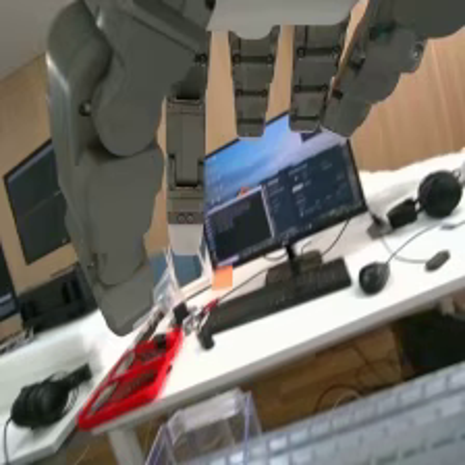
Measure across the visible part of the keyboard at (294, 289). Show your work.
Physical size ≈ 43.2 cm
Edge pixels: (206, 321), (347, 271)
Apparent size = √((347 − 206)² + (321 − 271)²) = 150 px
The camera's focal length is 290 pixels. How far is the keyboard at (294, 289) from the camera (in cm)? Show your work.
Distance = focal length × physical size / apparent size = 290 × 43.2 / 150 = 83.5 cm
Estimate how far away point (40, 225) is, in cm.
123.3
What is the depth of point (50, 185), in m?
1.183
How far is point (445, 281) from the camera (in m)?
0.573
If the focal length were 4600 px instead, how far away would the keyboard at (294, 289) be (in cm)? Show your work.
Distance = focal length × physical size / apparent size = 4600 × 43.2 / 150 = 1324.8 cm
